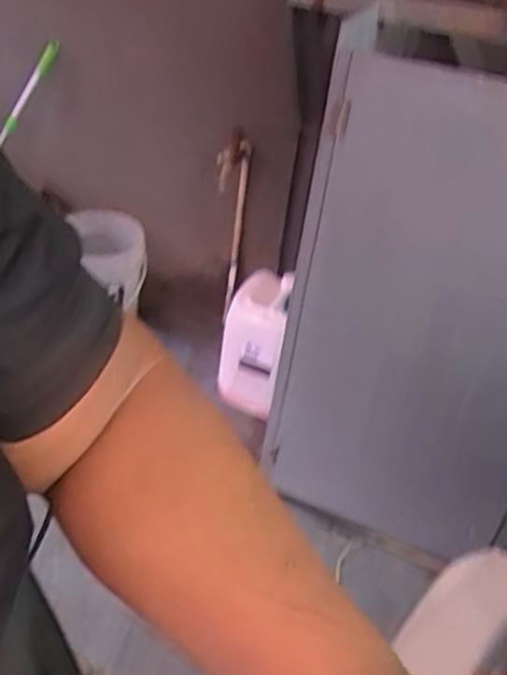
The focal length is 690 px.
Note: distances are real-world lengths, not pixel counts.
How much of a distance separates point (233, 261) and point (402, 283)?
75.9 centimetres

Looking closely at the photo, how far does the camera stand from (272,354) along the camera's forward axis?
6.236 ft

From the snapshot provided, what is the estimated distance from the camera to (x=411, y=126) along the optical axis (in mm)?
1232

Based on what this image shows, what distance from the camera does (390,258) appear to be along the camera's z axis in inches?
58.17

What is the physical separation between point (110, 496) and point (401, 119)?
1.047m

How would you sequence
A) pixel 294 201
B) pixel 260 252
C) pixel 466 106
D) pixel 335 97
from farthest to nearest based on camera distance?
pixel 260 252 > pixel 294 201 > pixel 335 97 > pixel 466 106

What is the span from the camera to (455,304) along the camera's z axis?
1.439 meters

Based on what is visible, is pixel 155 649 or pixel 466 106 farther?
pixel 155 649

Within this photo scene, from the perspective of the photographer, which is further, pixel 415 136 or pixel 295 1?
pixel 295 1

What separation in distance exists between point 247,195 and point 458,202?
84.8cm

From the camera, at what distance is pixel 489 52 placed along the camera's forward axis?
1471mm

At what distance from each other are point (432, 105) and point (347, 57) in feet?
0.558

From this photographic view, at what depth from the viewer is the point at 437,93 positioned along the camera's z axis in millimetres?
1148

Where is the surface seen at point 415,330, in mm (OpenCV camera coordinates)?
(353, -17, 1516)

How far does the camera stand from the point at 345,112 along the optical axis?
1297 mm

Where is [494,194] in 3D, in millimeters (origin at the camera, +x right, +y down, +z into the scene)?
(440, -262, 1255)

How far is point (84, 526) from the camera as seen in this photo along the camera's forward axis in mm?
376

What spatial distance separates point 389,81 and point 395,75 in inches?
0.66

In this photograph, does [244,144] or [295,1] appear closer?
[295,1]

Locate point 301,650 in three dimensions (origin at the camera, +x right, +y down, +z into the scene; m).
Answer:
(0.022, 0.143, 0.331)

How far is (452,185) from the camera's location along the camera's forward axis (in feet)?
4.262

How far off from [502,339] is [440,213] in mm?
283

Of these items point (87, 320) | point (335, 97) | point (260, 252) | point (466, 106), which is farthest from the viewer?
point (260, 252)
